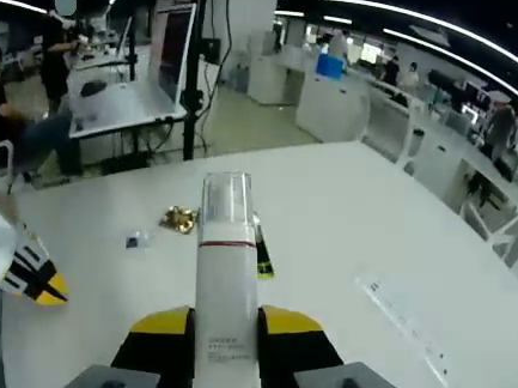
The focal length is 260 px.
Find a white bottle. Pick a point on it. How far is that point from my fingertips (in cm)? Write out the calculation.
Where the fingertips would meet: pixel (249, 302), depth ≈ 12.8 cm
White bottle: pixel (225, 387), depth ≈ 8.5 cm
Forward = object depth − fingertip depth = 8.5 − 12.8 = -4.3 cm
Right of the fingertips ≈ -1.2 cm
Down from the fingertips ≈ 2.3 cm
Distance = √(forward² + right² + down²) = √((-4.3)² + (-1.2)² + 2.3²) = 5.0 cm
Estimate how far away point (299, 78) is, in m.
3.20
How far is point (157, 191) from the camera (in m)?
0.53
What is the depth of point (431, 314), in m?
0.33
